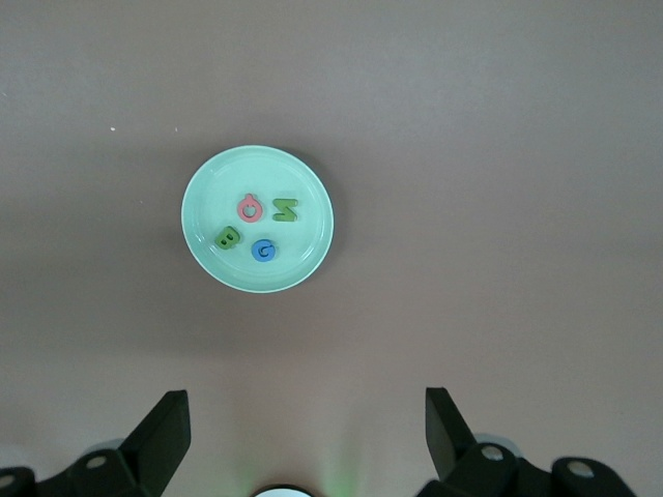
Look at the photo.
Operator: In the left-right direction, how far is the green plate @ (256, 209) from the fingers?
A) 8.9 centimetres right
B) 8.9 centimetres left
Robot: B)
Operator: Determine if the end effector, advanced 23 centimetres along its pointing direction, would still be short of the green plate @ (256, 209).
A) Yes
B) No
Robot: A)
